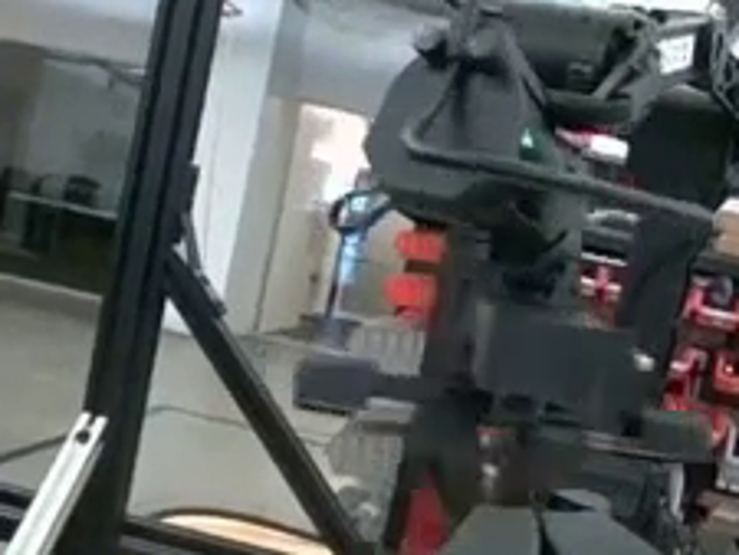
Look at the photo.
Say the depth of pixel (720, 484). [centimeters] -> 209.3 centimeters
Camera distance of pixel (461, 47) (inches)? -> 16.0 inches
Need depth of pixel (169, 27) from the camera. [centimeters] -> 73.4 centimeters
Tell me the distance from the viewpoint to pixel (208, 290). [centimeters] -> 74.6 centimeters
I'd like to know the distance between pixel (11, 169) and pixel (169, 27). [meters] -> 4.221 meters
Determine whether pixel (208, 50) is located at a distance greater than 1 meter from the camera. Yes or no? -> no
